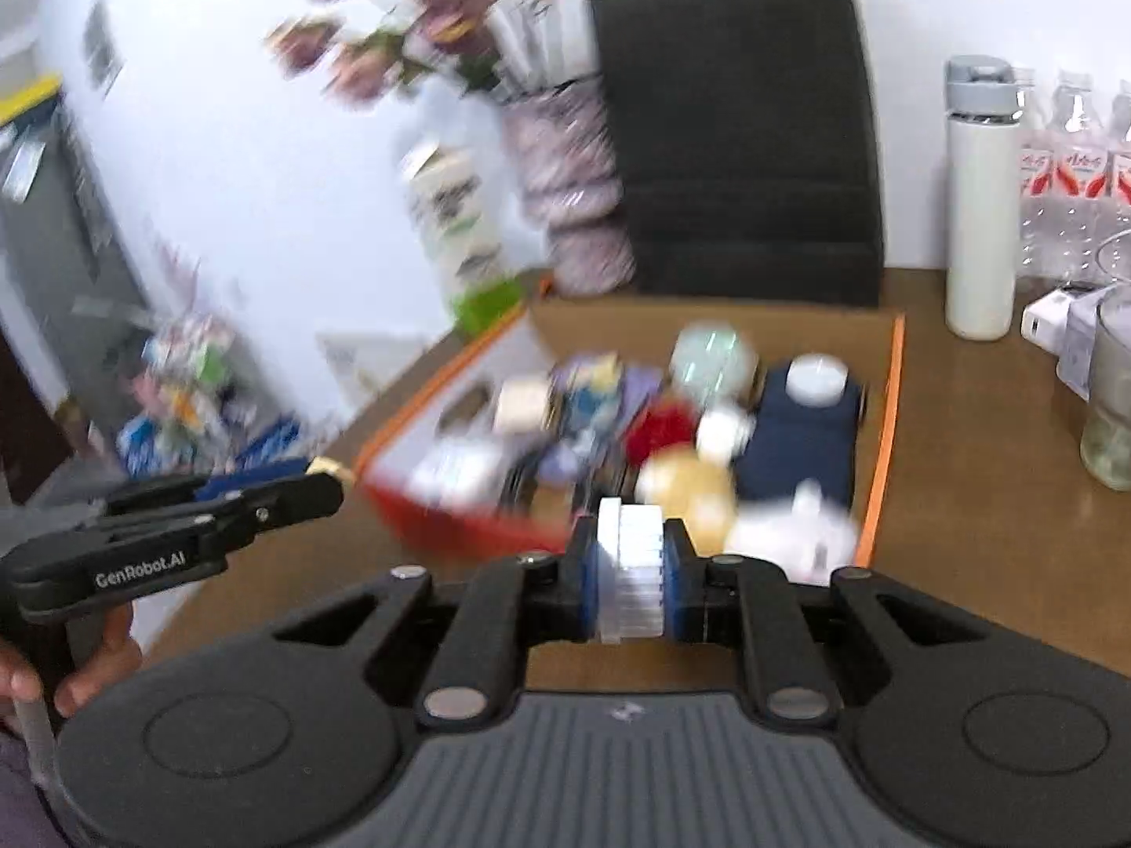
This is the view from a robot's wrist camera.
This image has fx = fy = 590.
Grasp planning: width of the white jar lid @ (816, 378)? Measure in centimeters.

I'd estimate 4.0 centimeters.

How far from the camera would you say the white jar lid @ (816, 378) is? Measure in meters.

Somewhere near 0.379 meters.

